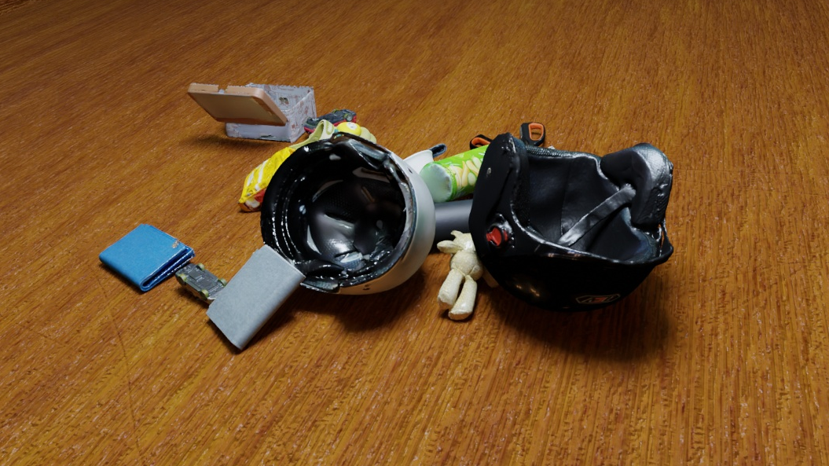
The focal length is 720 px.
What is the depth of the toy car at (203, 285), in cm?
106.3
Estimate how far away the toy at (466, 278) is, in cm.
100.8
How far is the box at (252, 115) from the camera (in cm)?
151.9
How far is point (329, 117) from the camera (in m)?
1.496
